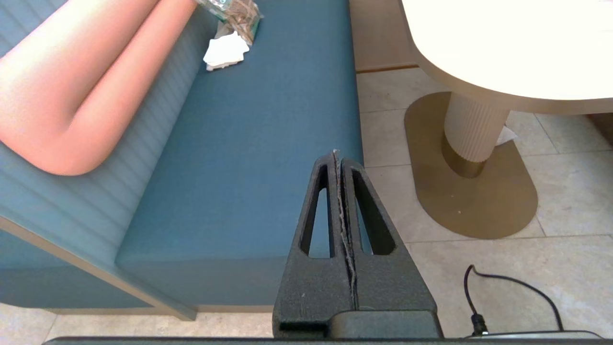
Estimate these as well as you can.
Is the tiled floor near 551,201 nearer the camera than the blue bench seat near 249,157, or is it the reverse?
the blue bench seat
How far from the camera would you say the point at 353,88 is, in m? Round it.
0.87m
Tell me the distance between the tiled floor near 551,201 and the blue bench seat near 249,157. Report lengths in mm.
1030mm
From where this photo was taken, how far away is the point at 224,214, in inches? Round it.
26in
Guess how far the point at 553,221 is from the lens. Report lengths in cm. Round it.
102cm
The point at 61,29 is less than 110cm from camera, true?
yes
